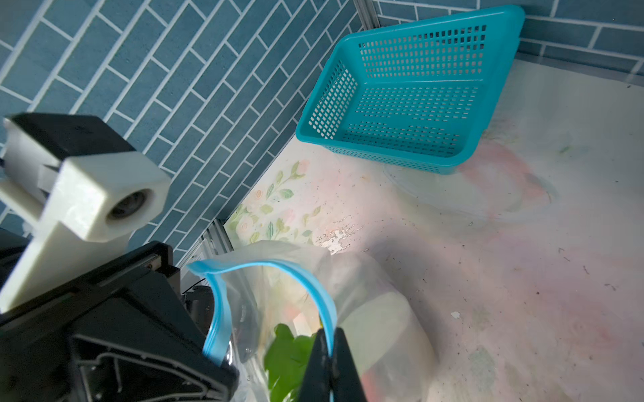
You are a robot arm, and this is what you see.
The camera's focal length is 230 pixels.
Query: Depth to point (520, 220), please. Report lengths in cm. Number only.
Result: 34.1
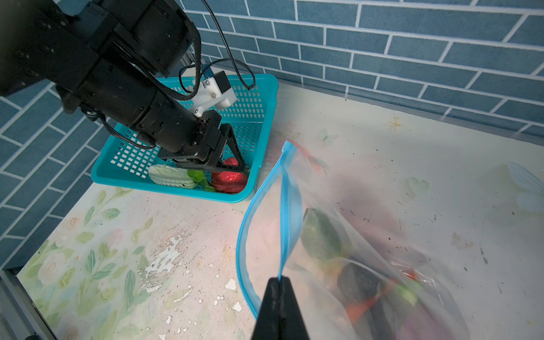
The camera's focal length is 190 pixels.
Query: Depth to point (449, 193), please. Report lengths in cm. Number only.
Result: 34.3
